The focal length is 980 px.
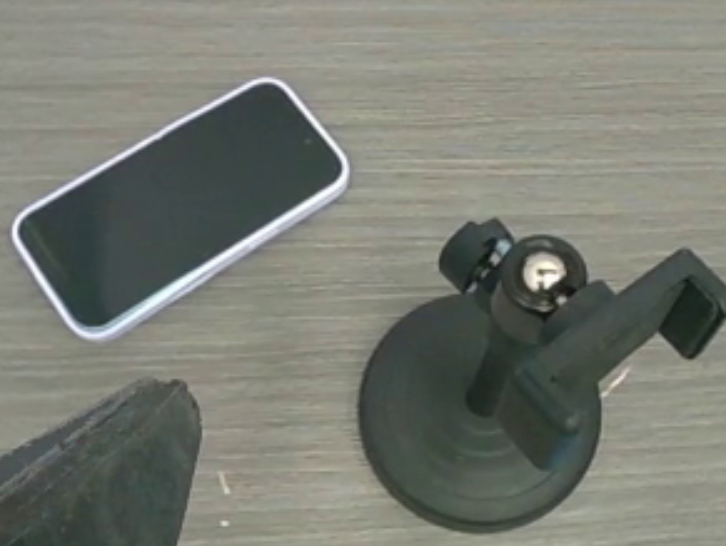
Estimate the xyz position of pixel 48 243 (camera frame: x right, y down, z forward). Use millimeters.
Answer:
(-143, -14, 475)

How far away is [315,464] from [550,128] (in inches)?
8.38

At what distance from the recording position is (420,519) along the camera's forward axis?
0.437m

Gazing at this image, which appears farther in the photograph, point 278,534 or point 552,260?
point 278,534

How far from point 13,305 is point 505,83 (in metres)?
0.268

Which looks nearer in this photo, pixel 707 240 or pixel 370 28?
pixel 707 240

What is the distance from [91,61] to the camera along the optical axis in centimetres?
52.6

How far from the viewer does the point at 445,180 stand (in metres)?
0.501

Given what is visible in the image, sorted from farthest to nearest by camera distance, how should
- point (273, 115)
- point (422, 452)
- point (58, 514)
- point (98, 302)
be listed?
point (273, 115), point (98, 302), point (422, 452), point (58, 514)

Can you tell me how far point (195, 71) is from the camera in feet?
1.721

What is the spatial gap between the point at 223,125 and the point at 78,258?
94mm

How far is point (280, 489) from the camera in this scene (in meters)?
0.443

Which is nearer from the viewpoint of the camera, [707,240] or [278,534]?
[278,534]

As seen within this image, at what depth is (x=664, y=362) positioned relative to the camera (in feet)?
1.523

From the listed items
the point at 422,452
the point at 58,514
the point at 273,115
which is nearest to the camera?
the point at 58,514

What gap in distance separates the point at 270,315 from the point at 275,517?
0.094 m

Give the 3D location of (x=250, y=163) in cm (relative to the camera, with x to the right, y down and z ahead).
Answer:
(-5.3, -5.4, 49.2)

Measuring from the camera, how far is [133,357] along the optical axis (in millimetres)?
466

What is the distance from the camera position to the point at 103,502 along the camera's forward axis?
0.385ft

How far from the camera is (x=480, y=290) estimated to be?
1.046 ft

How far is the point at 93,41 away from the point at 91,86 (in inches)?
1.06

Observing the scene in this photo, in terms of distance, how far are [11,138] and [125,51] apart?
7.3cm

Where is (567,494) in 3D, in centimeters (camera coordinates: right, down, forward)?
(9.3, 10.1, 43.6)
